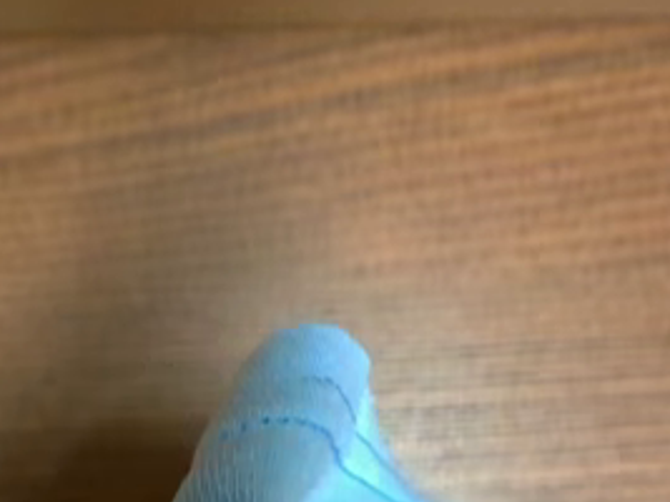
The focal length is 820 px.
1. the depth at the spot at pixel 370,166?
about 25.7 cm
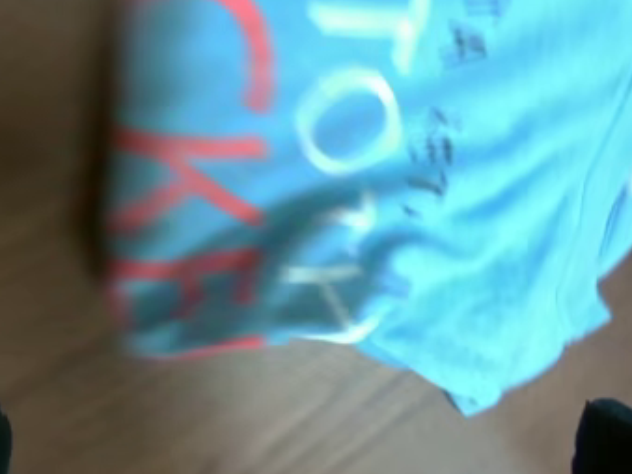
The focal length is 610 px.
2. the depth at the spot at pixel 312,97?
about 19.3 cm
